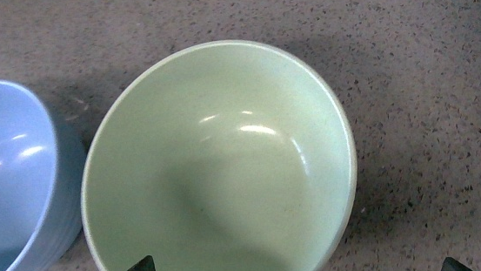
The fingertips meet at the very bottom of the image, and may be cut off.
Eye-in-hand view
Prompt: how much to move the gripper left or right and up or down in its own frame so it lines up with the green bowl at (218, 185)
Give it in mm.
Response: Left: 34 millimeters and down: 35 millimeters.

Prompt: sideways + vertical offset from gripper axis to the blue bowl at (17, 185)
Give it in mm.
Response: Left: 188 millimeters and down: 55 millimeters.

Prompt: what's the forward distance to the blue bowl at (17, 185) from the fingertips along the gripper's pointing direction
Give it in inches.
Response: 5.7 inches.

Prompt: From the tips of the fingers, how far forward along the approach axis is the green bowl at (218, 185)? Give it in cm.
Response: 10.9 centimeters.

